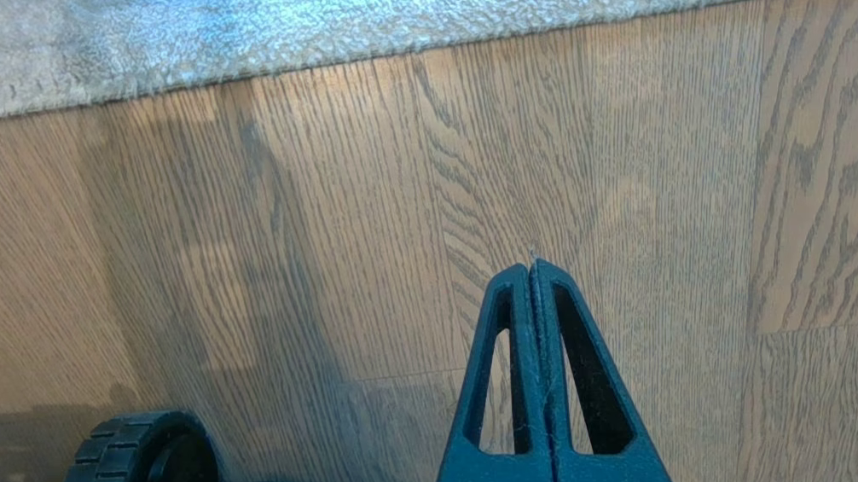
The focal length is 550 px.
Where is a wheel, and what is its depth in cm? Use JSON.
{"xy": [144, 469], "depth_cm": 44.4}
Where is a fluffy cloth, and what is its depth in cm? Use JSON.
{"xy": [42, 49], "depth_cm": 39.1}
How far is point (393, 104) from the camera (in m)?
0.41
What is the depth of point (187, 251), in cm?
46.5
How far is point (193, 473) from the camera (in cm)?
50.3
